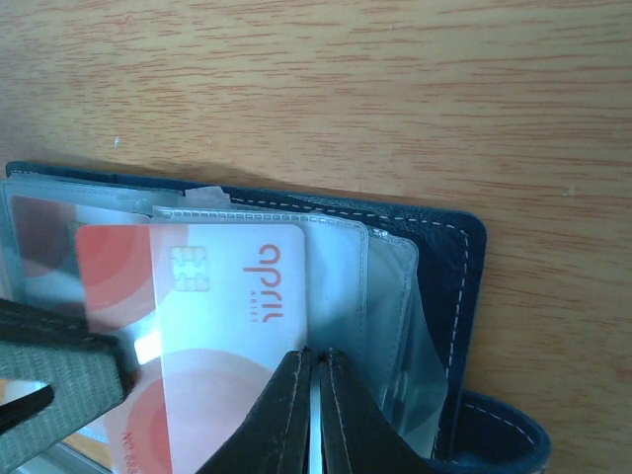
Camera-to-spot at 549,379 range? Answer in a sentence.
From where the picture was taken, the spot at 549,379 is about 3.1 in away.
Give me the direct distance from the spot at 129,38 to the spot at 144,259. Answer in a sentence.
A straight line from the spot at 129,38 to the spot at 144,259 would be 2.4 in long.
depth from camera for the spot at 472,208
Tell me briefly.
The spot at 472,208 is at a depth of 3.0 in.
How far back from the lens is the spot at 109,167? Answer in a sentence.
The camera sees the spot at 109,167 at a depth of 4.7 in.
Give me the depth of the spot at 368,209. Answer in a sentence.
The spot at 368,209 appears at a camera distance of 3.3 in.
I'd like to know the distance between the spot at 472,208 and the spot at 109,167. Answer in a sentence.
The distance of the spot at 472,208 from the spot at 109,167 is about 4.1 in.
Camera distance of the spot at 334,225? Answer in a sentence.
The camera sees the spot at 334,225 at a depth of 3.3 in.
